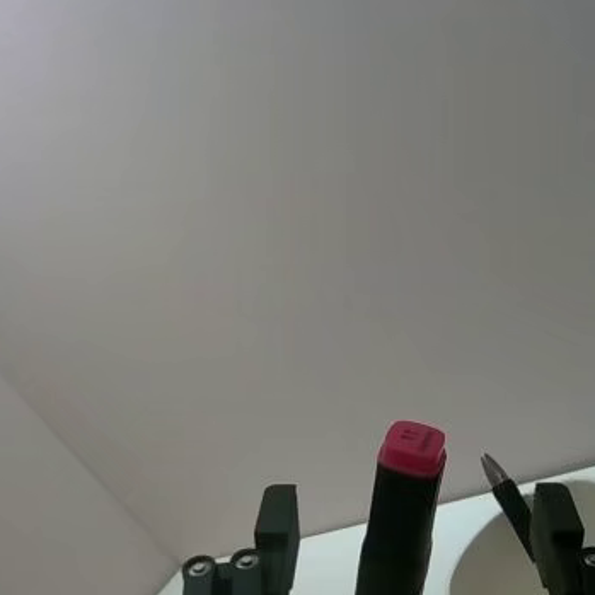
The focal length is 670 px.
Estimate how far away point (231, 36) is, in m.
0.46
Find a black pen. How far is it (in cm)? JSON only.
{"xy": [503, 491], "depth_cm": 31.8}
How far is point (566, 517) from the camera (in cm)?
16.3
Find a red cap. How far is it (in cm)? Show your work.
Position in the image: (413, 449)
Endpoints: (385, 439), (443, 459)
Size in the image = √((443 - 385)² + (459 - 439)²) = 61 px
True size ≈ 1.3 cm
Depth = focal length × true size / size in the image = 670 × 1.3 / 61 = 14.3 cm
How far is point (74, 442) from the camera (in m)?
0.95
